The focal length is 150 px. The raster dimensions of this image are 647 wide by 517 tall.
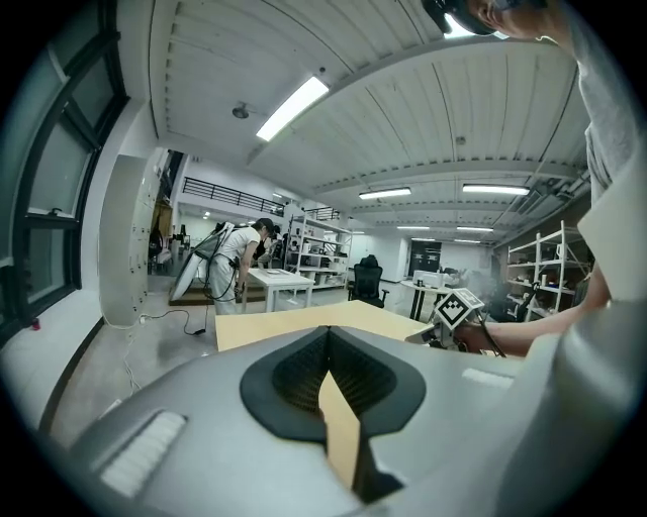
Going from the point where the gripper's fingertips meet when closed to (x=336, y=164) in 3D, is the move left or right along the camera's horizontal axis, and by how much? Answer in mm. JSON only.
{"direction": "right", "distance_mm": 201}

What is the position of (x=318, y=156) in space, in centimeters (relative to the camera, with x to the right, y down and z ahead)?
(-11.5, -175.6, 248.1)

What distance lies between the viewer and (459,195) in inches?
105.91

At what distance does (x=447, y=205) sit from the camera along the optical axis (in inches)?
127.44

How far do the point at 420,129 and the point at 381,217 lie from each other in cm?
363.9

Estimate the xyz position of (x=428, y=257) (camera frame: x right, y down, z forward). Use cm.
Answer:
(345.4, 17.9, 454.5)

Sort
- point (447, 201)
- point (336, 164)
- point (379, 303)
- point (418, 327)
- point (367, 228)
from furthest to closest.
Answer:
point (367, 228) → point (447, 201) → point (336, 164) → point (379, 303) → point (418, 327)

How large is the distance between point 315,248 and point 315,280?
82.0 cm

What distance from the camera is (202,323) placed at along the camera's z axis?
1.566 metres

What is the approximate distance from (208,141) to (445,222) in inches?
259.56

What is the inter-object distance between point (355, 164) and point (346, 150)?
398 millimetres

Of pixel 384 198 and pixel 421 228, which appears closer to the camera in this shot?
pixel 384 198

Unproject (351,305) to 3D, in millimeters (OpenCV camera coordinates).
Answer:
(185, 376, 1038)

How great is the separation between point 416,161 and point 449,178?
85.7 cm

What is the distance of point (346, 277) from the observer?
15.056ft

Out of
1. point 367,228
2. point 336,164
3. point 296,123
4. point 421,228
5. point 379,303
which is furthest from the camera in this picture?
point 367,228

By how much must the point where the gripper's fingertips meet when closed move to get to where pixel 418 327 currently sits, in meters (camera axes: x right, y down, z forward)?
(0.518, 0.374, 0.624)

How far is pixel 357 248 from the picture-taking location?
5659 mm

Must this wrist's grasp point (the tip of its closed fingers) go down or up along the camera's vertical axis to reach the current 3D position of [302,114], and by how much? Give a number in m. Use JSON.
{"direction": "up", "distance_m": 1.673}

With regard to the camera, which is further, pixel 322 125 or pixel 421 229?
pixel 421 229

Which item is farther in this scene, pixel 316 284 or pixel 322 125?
pixel 316 284

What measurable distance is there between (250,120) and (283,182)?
1721mm

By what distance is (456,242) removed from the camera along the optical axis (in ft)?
13.288

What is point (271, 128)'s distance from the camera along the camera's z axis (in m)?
1.454

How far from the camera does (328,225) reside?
393.8 centimetres

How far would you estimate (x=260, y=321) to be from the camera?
62.5 cm

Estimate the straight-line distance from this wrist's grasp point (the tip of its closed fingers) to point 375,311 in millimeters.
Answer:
983
